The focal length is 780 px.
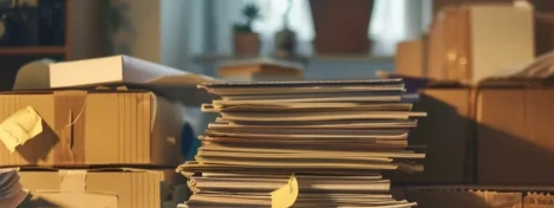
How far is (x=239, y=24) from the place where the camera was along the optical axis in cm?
296

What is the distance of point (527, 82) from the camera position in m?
1.51

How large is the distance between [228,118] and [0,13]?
140cm

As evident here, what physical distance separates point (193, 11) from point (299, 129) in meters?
1.78

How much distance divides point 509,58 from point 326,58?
879 millimetres

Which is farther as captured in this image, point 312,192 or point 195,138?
point 195,138

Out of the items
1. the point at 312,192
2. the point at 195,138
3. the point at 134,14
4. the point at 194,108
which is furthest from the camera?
the point at 134,14

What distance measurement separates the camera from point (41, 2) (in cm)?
257

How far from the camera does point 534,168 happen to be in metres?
1.49

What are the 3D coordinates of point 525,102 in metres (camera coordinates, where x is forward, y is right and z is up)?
(1.50, 0.49, 0.01)

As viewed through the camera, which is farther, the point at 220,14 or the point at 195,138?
the point at 220,14

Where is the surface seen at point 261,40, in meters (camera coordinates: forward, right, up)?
(2.96, -0.05, 0.23)

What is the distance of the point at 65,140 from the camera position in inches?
59.5

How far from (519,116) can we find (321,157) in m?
0.44

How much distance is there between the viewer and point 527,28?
2.08m

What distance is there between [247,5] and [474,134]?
1.57m

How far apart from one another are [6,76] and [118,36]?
375 mm

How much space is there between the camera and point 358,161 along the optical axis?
1345 millimetres

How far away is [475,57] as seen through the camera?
208 cm

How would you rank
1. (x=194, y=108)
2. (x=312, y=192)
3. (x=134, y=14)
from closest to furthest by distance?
1. (x=312, y=192)
2. (x=194, y=108)
3. (x=134, y=14)

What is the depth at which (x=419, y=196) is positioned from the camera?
1365 mm

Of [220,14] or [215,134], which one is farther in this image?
[220,14]

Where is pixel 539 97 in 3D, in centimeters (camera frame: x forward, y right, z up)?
(150, 52, 2)
